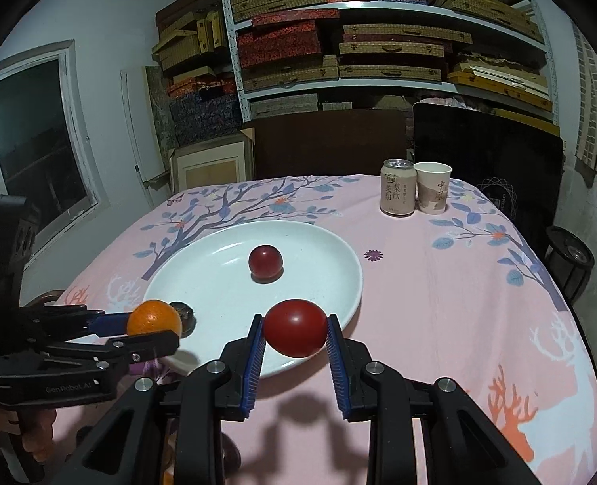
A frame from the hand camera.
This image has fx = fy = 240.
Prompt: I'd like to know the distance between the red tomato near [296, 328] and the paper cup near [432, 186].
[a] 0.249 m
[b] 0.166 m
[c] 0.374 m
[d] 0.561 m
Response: [c]

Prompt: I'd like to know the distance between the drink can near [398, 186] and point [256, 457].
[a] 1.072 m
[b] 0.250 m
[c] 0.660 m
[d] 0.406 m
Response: [d]

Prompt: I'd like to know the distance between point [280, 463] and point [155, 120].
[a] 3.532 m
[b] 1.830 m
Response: [b]

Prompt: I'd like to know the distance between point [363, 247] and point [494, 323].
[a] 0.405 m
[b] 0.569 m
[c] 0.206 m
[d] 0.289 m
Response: [c]

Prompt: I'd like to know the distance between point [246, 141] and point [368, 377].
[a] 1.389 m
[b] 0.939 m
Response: [a]

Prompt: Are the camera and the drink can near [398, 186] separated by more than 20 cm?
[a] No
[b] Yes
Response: [b]

